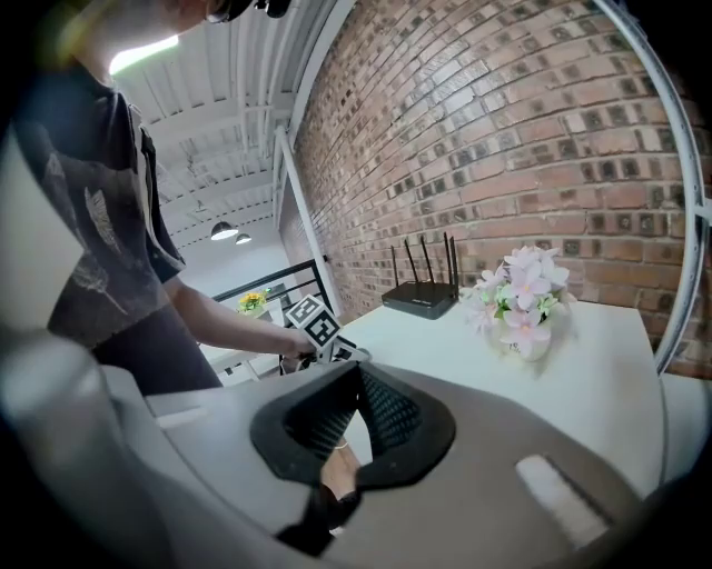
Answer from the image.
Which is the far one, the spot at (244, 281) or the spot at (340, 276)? spot at (244, 281)
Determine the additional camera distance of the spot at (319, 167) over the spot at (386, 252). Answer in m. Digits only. 0.3
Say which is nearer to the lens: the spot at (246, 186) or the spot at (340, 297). spot at (340, 297)
